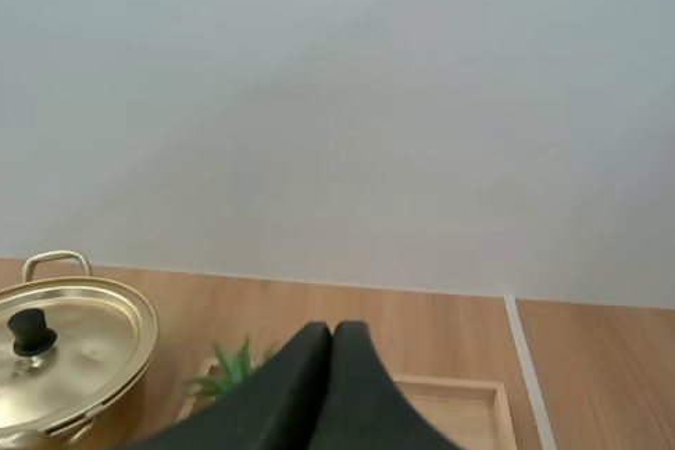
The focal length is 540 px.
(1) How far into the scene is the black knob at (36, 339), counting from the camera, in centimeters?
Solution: 41.1
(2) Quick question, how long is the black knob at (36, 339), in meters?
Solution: 0.035
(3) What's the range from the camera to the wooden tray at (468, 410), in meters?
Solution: 0.501
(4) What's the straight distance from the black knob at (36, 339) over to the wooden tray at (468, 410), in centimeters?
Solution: 36.7
